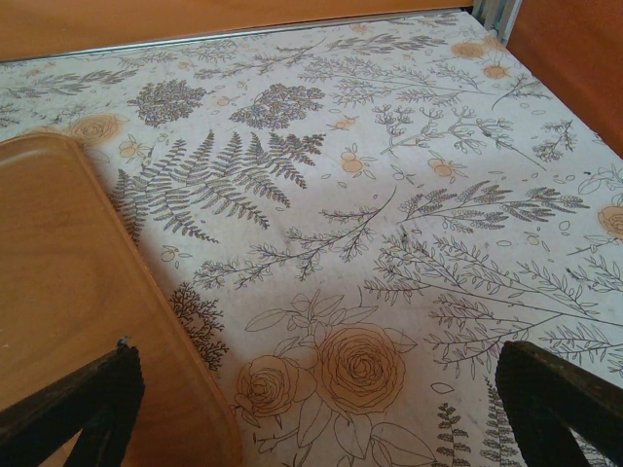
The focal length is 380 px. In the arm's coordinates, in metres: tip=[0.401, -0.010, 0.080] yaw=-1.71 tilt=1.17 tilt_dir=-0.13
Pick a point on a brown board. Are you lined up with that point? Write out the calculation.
Brown board: pixel (79, 289)
Spot straight below the gripper: (323, 432)
Offset right in the image ≈ -0.121 m
Offset up in the image ≈ 0.065 m
Image right, in the arm's axes = (cos(yaw), sin(yaw)) = (cos(-1.71), sin(-1.71)) = (-0.139, -0.990)
Image up, in the arm's axes = (-sin(yaw), cos(yaw)) = (0.990, -0.139)
Move = offset right · image right + offset up · image up = -0.121 · (-0.139, -0.990) + 0.065 · (0.990, -0.139) = (0.081, 0.111) m
New position = tip + move = (0.401, -0.010) + (0.081, 0.111) = (0.482, 0.101) m
Length of the move = √(0.081² + 0.111²) = 0.137 m
Lined up (within 0.02 m)? 0.137 ≥ 0.02, so no
